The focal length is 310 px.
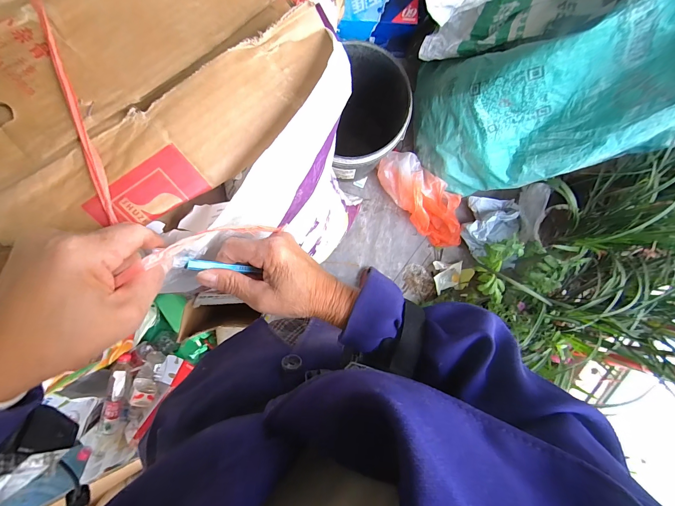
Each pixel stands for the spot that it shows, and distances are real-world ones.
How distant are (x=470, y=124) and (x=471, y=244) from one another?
43.9cm

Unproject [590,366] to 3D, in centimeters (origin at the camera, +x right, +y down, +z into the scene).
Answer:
(99.4, 44.7, 120.5)

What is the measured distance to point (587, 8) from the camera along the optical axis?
30.06 inches

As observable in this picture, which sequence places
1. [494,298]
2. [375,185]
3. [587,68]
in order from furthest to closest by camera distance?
[375,185] > [494,298] > [587,68]

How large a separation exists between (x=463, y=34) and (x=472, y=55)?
2.39 inches

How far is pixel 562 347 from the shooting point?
854mm

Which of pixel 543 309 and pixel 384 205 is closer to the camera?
pixel 543 309

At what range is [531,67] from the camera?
75.1 centimetres

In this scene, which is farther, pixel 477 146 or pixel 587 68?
pixel 477 146

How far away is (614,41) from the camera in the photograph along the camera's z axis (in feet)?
2.061

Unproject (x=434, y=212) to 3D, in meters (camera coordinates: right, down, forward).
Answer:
(0.353, -0.146, 1.116)

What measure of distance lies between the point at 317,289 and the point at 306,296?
1.2cm

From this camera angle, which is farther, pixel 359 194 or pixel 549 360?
pixel 359 194

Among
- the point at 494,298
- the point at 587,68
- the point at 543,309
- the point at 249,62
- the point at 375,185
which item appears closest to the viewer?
the point at 249,62

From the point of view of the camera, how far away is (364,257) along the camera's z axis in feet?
4.142

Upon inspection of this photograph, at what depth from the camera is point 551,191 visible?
97.9cm

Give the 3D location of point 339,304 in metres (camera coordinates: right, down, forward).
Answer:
(0.001, 0.046, 0.275)

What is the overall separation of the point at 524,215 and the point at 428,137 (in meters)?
0.416

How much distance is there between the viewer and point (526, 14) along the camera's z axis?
0.768m

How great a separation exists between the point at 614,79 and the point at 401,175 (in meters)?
0.555

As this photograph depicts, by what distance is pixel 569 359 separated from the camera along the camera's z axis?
821mm

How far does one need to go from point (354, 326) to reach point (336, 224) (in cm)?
79.9

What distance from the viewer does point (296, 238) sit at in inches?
40.59
